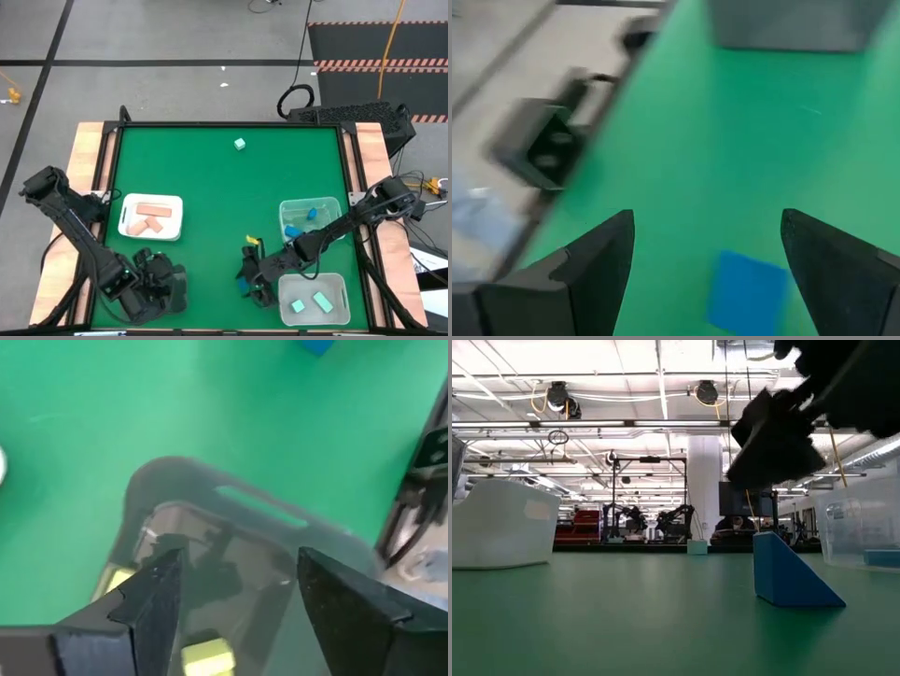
Question: Let me check the distance from the spot at pixel column 308, row 575 to the spot at pixel column 13, row 384.
a: 12.1 cm
b: 6.3 cm
c: 45.3 cm
d: 23.5 cm
Answer: d

Question: how far apart the spot at pixel column 165, row 374 and the spot at pixel column 158, row 386
Answer: 1.1 cm

Question: Which one's nearer, the spot at pixel column 192, row 619 or the spot at pixel column 308, row 575?
a: the spot at pixel column 192, row 619
b: the spot at pixel column 308, row 575
Answer: b

Question: What's the camera depth reading for the spot at pixel column 158, row 386?
a: 5.0 cm
b: 23.0 cm
c: 8.3 cm
d: 13.9 cm
Answer: b

Question: How far from the camera would you say the spot at pixel column 347, row 386 is?
a: 14.5 cm
b: 26.7 cm
c: 49.1 cm
d: 7.9 cm
Answer: b

Question: What's the distance to the spot at pixel column 165, row 374 from the camera position?
a: 23.2 cm
b: 12.8 cm
Answer: a

Question: Measure the straight-line distance from the spot at pixel column 44, row 608 to the spot at pixel column 192, row 619.
a: 20.6 cm
b: 10.1 cm
Answer: b

